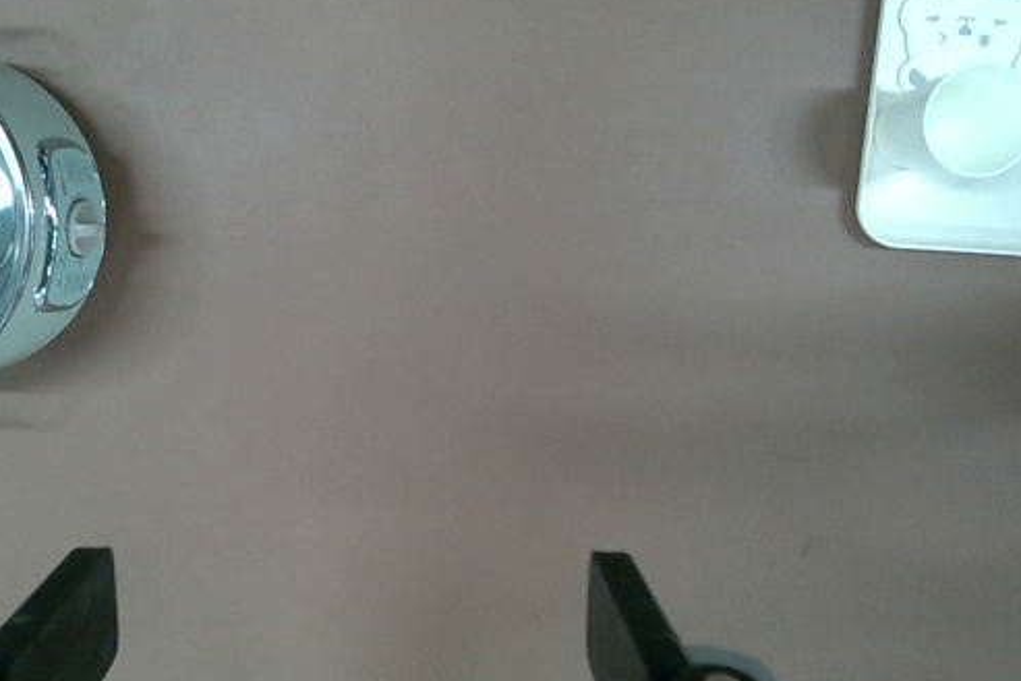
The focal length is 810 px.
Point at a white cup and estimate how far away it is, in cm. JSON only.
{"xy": [968, 123], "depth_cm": 53.5}
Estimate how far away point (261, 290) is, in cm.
65.0
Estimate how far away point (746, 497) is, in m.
0.657
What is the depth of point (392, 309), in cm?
64.9
